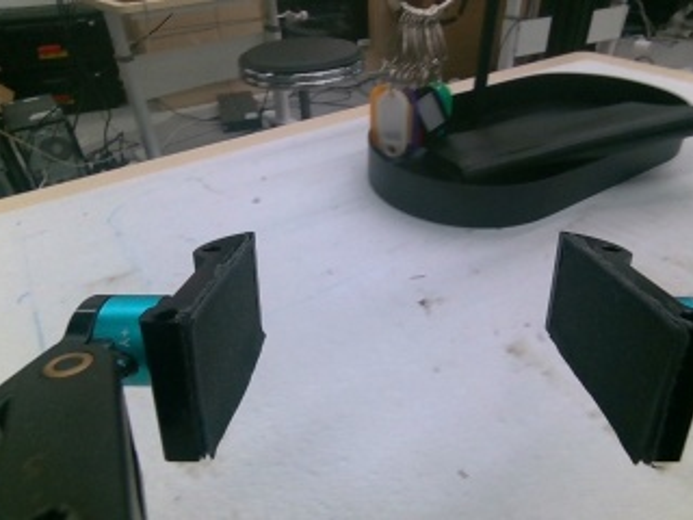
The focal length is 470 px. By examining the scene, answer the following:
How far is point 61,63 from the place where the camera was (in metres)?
2.228

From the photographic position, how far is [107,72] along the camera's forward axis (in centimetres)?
230.4

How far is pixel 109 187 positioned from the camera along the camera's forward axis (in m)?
0.374

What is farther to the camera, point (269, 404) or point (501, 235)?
point (501, 235)

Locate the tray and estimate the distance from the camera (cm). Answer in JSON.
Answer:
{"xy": [512, 200], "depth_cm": 28.5}

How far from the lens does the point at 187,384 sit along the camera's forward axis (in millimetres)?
76

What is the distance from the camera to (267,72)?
109.1cm

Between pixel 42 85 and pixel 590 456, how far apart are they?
2.732 m

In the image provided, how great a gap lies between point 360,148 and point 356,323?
8.35 inches

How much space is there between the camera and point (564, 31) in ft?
4.189

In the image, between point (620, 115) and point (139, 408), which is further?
point (620, 115)

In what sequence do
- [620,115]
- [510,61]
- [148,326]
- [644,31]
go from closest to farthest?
[148,326]
[620,115]
[510,61]
[644,31]

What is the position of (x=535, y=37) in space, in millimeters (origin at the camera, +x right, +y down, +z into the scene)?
(865, -1014, 2102)

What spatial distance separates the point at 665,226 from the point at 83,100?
8.684 ft

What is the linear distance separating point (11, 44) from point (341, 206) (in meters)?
2.514

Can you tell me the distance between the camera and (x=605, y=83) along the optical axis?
448 mm

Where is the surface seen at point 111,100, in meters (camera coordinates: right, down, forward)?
(-1.170, -0.795, 2.378)

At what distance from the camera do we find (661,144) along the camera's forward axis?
34.0 cm
